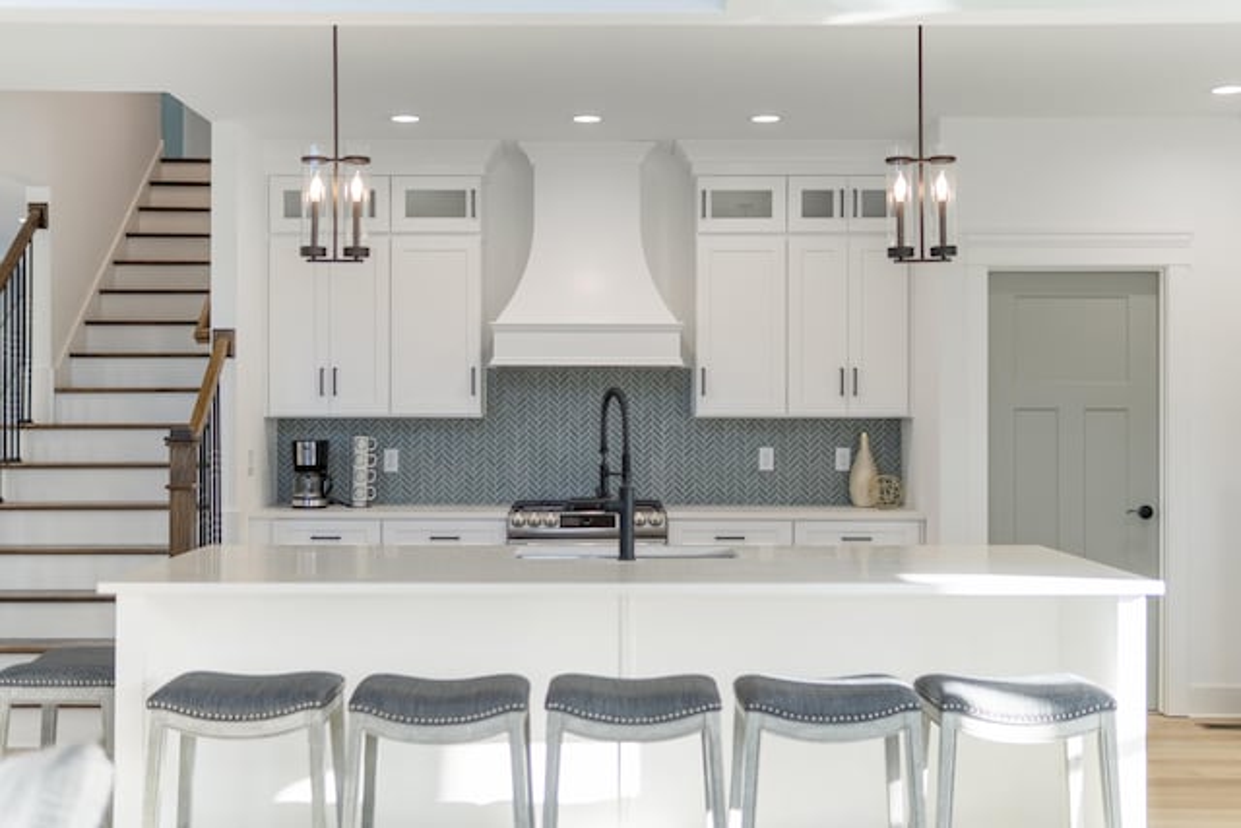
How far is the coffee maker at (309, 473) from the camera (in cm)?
685.2
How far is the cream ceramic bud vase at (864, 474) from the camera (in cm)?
694.5
